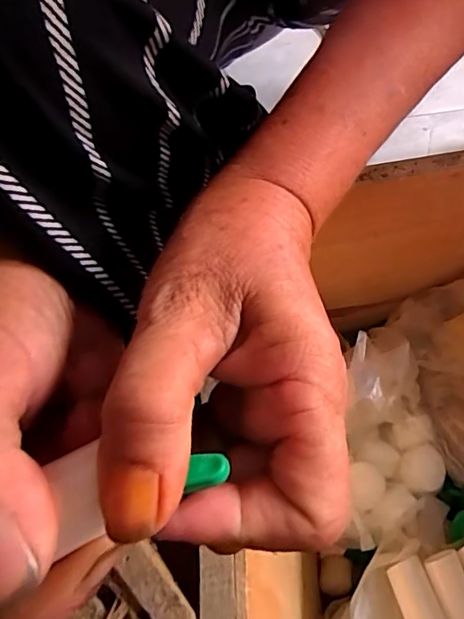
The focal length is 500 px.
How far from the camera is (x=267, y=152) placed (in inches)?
7.11

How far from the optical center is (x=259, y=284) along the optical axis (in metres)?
0.149

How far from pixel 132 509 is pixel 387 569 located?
261mm

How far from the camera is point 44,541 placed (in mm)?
129

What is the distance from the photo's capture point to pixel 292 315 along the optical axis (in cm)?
14.4

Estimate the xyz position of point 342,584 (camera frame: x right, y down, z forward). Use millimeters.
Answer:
(95, 209, 410)

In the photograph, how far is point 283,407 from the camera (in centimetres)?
13.9

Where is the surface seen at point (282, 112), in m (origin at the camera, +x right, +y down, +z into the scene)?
(0.022, -0.078, 0.187)

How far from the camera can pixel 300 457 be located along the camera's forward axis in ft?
0.447

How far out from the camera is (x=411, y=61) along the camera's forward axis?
0.194m

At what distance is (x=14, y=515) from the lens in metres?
0.129

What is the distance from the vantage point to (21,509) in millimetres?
130

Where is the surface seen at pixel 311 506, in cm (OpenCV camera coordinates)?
(2.3, 4.9, 13.5)
